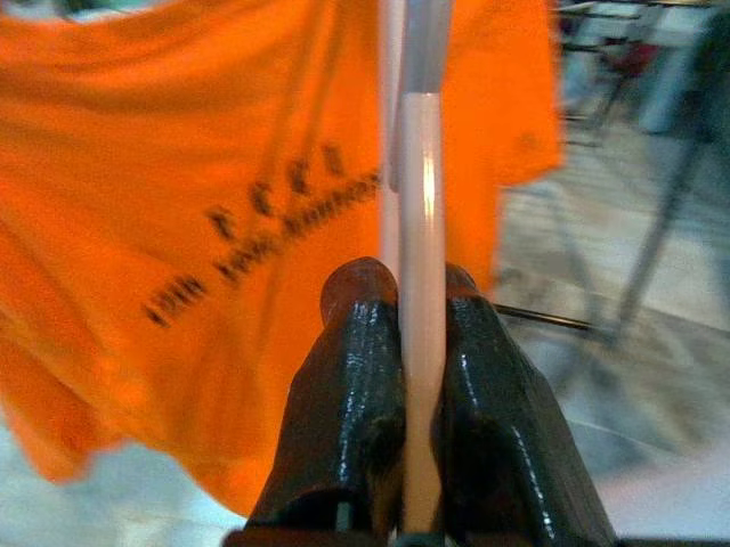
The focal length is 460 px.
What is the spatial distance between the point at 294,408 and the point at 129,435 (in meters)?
0.33

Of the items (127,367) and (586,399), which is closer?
(127,367)

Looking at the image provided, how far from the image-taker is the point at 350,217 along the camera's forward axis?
0.32 m

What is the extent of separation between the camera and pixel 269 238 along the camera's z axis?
0.31 m

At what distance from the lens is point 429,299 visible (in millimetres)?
67

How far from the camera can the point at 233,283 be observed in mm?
313

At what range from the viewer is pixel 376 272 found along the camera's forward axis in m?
0.08

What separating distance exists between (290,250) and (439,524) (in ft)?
0.87

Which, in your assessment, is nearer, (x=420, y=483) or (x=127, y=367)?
(x=420, y=483)

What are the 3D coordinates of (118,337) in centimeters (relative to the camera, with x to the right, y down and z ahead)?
(-15.7, 4.4, 29.1)

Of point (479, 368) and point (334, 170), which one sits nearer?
point (479, 368)

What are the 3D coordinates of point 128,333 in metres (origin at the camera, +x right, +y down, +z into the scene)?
(-0.151, 0.041, 0.293)

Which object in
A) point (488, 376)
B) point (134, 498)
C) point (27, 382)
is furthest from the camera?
point (134, 498)

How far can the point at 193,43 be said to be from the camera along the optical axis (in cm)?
21.6

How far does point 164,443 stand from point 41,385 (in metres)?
0.09

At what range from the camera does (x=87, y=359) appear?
0.29 meters

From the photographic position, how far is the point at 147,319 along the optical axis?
29.6cm

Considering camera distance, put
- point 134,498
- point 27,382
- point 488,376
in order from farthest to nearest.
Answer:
point 134,498, point 27,382, point 488,376

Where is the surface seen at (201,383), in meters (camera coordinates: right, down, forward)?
(-0.120, 0.084, 0.336)

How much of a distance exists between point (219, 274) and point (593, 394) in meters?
0.78

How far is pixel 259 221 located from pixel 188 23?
12.0 cm

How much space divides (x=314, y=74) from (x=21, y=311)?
0.682ft

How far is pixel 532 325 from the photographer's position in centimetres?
93.0
